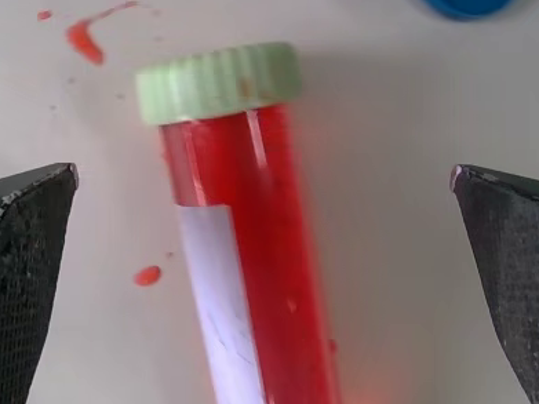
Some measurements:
Query: Longest visible extent of the green cap located at x=203, y=86? Answer in centimeters. Round it.
Result: Roughly 3cm.
